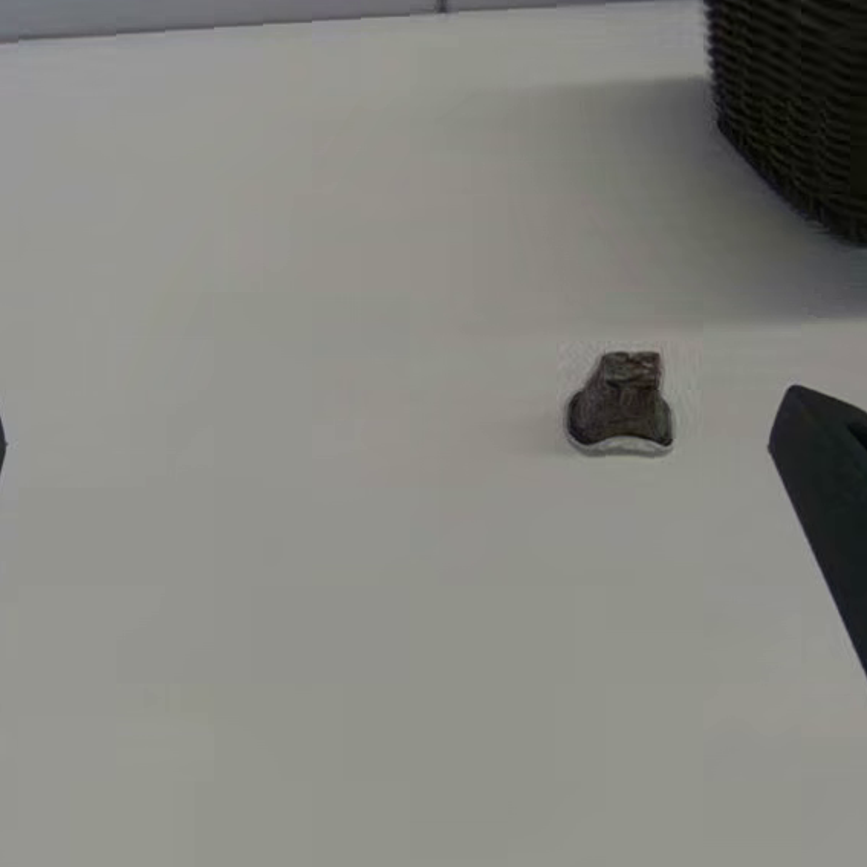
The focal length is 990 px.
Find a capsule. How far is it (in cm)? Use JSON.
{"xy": [620, 399], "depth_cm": 30.8}
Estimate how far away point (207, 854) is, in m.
0.223
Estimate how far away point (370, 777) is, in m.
0.234
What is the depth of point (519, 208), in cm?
42.2
